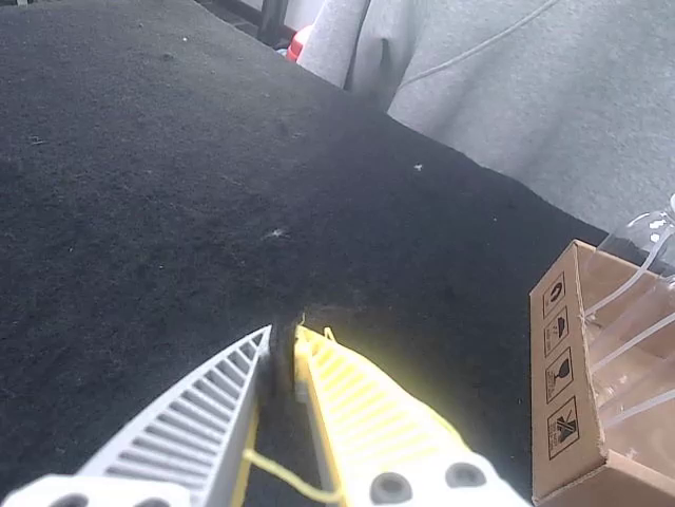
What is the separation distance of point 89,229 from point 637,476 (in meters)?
0.27

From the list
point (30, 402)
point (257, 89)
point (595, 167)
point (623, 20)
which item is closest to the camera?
point (30, 402)

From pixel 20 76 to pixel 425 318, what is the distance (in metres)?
0.30

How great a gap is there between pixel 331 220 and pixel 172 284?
0.11m

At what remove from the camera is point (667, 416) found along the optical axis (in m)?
0.28

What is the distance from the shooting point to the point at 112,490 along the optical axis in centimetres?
6.8

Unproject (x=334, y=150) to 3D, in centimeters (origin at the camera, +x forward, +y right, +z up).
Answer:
(36.6, 0.7, 7.5)

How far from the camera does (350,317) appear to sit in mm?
260

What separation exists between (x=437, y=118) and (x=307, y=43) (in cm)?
20.3

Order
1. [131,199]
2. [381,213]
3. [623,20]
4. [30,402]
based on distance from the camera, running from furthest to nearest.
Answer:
1. [623,20]
2. [381,213]
3. [131,199]
4. [30,402]

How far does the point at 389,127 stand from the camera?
1.373ft

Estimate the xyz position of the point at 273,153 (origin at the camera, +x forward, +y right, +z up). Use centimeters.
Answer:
(33.9, -3.7, 6.7)

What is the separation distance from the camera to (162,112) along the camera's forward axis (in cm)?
33.0

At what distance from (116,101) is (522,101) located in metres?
0.45

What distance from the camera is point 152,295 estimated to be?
23.0 centimetres

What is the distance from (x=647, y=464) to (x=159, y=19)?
474mm

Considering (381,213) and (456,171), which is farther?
(456,171)

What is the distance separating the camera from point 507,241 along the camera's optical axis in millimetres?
357

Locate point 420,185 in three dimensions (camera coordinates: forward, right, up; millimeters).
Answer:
(372, 73, 49)

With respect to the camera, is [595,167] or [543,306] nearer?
[543,306]

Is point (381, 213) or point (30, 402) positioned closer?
point (30, 402)

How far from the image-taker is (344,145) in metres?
0.38

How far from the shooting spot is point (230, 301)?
0.24 meters
